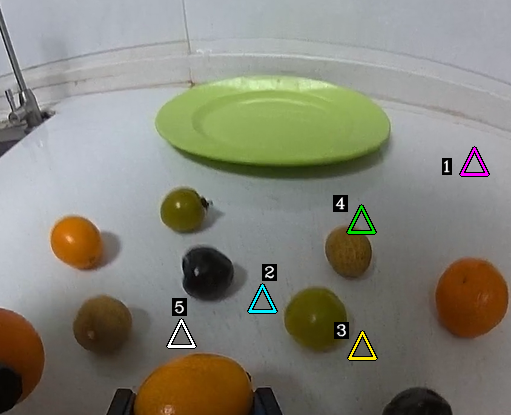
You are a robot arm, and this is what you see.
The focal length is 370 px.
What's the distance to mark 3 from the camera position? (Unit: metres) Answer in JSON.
{"result_m": 0.168}
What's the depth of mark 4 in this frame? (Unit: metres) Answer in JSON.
{"result_m": 0.248}
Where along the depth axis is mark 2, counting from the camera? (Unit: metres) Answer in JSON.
{"result_m": 0.192}
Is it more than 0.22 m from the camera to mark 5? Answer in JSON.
{"result": false}
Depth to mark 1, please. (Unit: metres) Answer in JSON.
{"result_m": 0.334}
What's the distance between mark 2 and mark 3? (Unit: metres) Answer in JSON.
{"result_m": 0.058}
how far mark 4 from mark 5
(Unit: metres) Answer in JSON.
{"result_m": 0.143}
